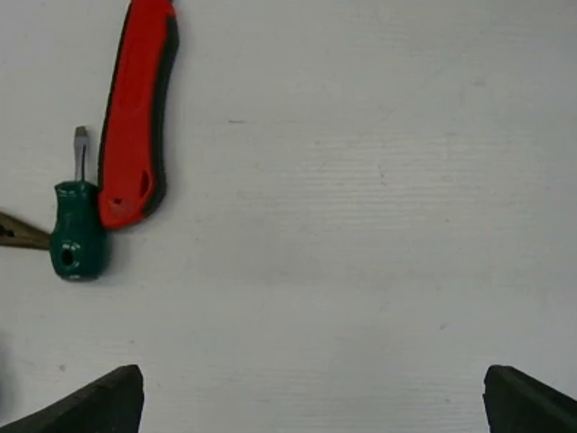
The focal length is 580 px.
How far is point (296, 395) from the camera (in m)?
0.360
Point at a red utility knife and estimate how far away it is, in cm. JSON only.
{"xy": [133, 127], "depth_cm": 33.5}
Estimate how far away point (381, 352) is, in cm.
35.6
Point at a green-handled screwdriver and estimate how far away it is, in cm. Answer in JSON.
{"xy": [79, 238], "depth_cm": 33.2}
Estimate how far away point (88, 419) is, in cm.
11.6
